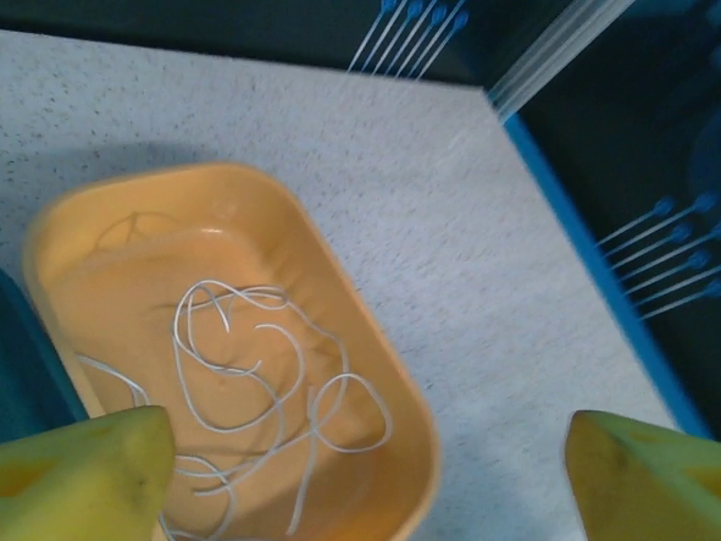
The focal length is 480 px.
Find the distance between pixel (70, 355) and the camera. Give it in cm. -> 20.8cm
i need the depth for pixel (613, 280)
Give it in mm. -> 629mm
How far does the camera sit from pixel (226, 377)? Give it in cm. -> 30.2cm
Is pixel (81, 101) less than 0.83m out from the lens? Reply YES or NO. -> YES
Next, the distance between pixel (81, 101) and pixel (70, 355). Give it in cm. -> 22.6cm
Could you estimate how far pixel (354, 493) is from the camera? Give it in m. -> 0.307m
